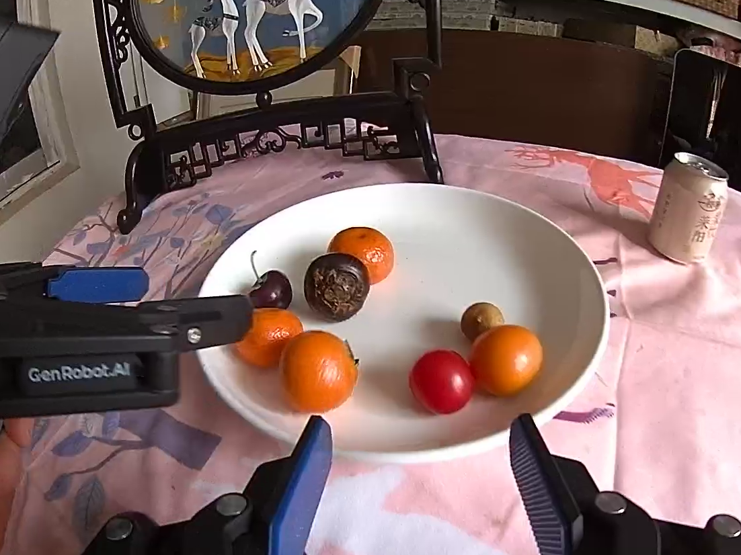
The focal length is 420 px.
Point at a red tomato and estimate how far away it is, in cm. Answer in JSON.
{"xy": [442, 379], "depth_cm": 19.3}
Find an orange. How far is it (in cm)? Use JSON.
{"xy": [505, 355], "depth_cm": 19.8}
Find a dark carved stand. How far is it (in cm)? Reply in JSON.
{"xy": [386, 125], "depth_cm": 44.2}
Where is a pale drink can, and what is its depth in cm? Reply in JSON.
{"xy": [692, 195], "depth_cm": 28.2}
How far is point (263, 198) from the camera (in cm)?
41.1
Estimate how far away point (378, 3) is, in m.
0.348
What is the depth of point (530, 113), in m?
0.961
